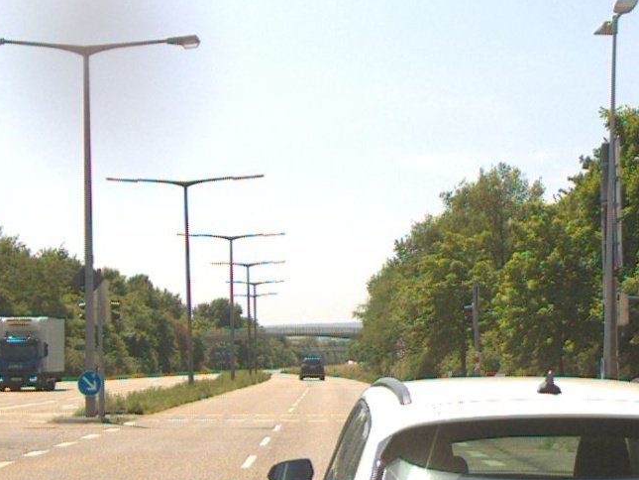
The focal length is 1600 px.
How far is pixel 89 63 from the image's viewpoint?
4061cm

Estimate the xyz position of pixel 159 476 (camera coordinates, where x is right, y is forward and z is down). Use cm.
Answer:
(-210, 2101, 297)

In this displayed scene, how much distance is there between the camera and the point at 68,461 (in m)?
24.0

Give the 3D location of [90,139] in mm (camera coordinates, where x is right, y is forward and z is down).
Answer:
(-5693, 40378, -2353)

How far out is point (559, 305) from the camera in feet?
209

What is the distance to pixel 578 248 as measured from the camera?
213 feet

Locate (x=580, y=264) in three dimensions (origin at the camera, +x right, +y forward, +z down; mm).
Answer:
(10320, 63191, 913)

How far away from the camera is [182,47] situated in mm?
40685

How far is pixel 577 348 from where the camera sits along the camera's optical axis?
6298cm

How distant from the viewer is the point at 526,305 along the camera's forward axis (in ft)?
210

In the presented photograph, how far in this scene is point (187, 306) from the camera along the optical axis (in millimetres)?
69737

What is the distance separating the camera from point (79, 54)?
40568 mm
